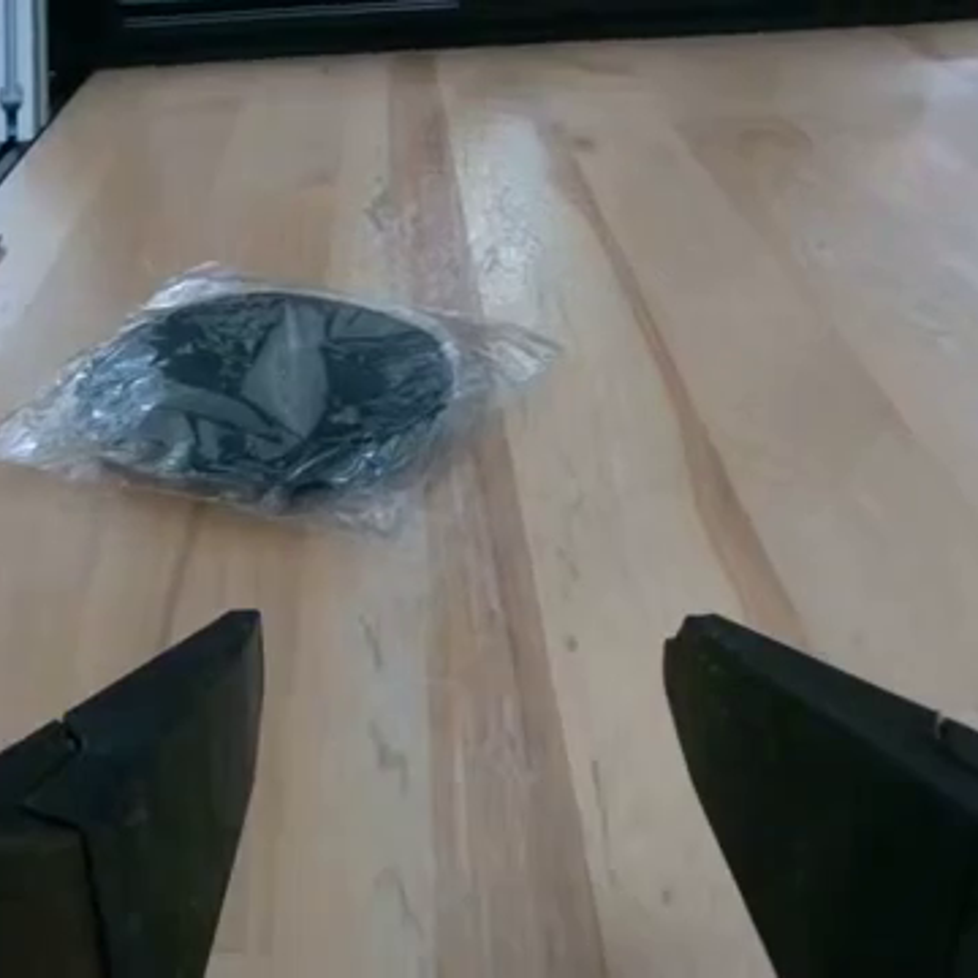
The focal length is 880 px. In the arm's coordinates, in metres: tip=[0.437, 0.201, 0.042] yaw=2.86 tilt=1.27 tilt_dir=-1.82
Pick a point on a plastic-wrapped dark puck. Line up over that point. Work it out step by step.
Plastic-wrapped dark puck: at (267, 395)
Going straight down, the gripper lands at: (470, 829)
Error right in the picture ~ -0.039 m
Error up in the picture ~ 0.103 m
Picture right, in the arm's axes = (cos(yaw), sin(yaw)) = (cos(2.86), sin(2.86)) = (-0.961, 0.278)
Picture up, in the arm's axes = (-sin(yaw), cos(yaw)) = (-0.278, -0.961)
Move = error right * picture right + error up * picture up = -0.039 * (-0.961, 0.278) + 0.103 * (-0.278, -0.961) = (0.009, -0.110) m
Target = tip + move = (0.437, 0.201) + (0.009, -0.110) = (0.446, 0.091) m
Length of the move = sqrt(0.009**2 + (-0.110)**2) = 0.110 m
Lined up already (within 0.02 m)? 0.110 >= 0.02, so no
